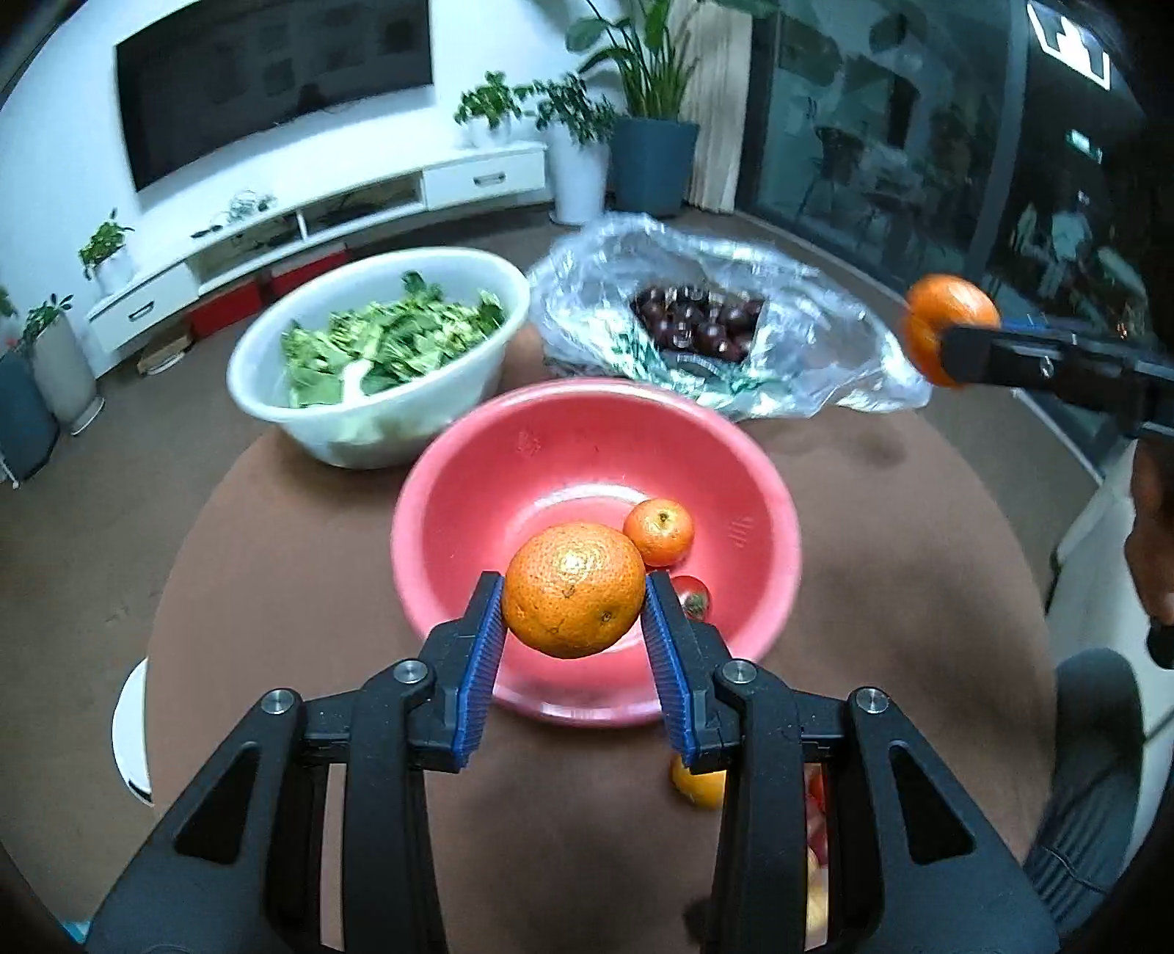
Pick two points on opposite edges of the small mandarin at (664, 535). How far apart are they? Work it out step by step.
True size ~ 4.0 cm
Opposite edges: (641, 502), (682, 560)
Size in pixels = sqrt((682 - 641)**2 + (560 - 502)**2) = 71 px
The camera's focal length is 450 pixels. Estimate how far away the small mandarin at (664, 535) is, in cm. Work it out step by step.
Distance from the camera = focal length * true size / size in pixels = 450 * 4.0 / 71 = 25.4 cm
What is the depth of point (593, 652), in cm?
10.8
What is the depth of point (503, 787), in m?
0.175
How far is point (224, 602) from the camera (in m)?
0.228
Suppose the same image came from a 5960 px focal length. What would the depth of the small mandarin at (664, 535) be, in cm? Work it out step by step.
Distance from the camera = focal length * true size / size in pixels = 5960 * 4.0 / 71 = 335.8 cm
